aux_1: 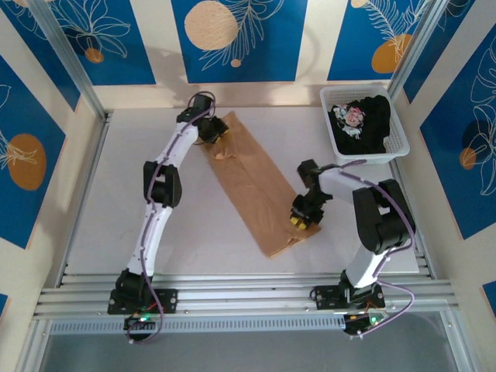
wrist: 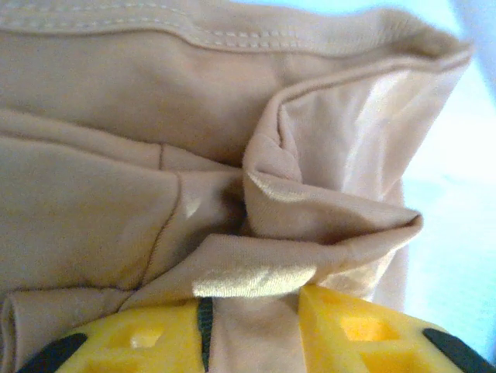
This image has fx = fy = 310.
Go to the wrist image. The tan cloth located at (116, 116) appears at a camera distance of 7cm.
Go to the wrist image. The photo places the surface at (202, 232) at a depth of 8cm.
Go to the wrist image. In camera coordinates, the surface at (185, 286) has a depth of 8cm.
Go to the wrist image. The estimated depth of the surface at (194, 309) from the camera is 8cm.
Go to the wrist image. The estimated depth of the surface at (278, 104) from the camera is 9cm.
